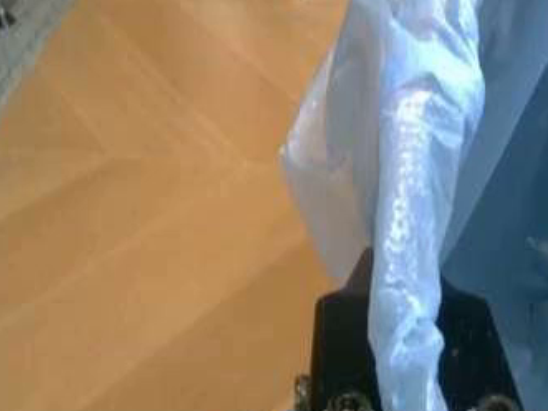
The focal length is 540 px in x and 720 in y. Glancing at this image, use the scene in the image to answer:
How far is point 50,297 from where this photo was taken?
0.637 m

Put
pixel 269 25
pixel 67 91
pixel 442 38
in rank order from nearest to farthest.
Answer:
pixel 442 38 < pixel 67 91 < pixel 269 25

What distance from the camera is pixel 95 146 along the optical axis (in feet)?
2.648

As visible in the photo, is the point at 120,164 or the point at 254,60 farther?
the point at 254,60

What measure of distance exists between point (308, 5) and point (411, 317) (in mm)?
1013

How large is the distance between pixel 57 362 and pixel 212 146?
1.051ft

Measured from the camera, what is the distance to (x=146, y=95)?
0.883 meters

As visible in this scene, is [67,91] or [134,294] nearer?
[134,294]

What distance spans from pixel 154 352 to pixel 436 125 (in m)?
0.516

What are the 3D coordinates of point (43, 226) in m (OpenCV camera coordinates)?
(-0.284, 0.022, 0.709)

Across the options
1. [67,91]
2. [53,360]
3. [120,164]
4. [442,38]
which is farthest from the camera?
[67,91]

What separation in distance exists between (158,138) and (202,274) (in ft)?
0.750

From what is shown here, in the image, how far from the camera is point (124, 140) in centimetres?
81.3

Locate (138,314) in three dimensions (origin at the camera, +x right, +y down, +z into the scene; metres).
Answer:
(-0.150, 0.093, 0.618)

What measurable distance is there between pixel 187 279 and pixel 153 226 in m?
0.089

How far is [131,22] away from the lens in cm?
102.6

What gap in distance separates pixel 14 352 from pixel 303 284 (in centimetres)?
31.5

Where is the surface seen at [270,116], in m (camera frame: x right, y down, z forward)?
(-0.001, -0.101, 0.840)

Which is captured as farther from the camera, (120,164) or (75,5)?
(75,5)

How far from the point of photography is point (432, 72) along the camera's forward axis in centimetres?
11.2

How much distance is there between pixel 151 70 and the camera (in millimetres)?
928

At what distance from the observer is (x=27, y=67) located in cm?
94.1

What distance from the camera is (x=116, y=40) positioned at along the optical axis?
38.91 inches
